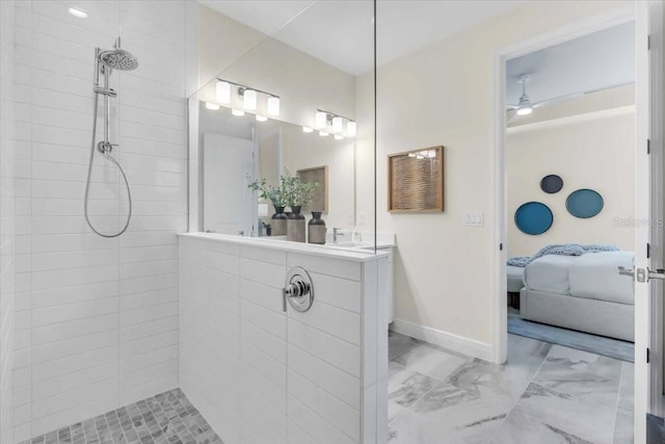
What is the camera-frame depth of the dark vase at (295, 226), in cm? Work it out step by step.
Edges: (297, 205), (296, 241)
Actual size across the view ≈ 15.8 cm
Size in pixels = sqrt((297 - 296)^2 + (241 - 205)^2) = 36 px
Focal length ≈ 320 px
Distance from the camera = focal length * actual size / size in pixels = 320 * 15.8 / 36 = 140.4 cm
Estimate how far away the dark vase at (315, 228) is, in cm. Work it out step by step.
Edges: (317, 211), (316, 244)
Actual size across the view ≈ 13.9 cm
Size in pixels = sqrt((317 - 316)^2 + (244 - 211)^2) = 33 px
Distance from the camera = focal length * actual size / size in pixels = 320 * 13.9 / 33 = 134.8 cm
